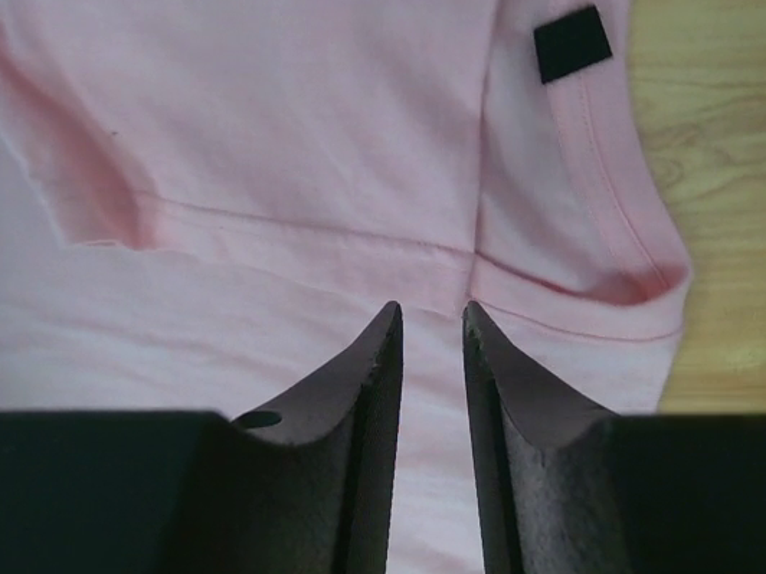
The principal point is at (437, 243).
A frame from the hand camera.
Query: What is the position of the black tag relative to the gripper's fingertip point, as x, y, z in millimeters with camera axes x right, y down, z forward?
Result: 40, -77, 9
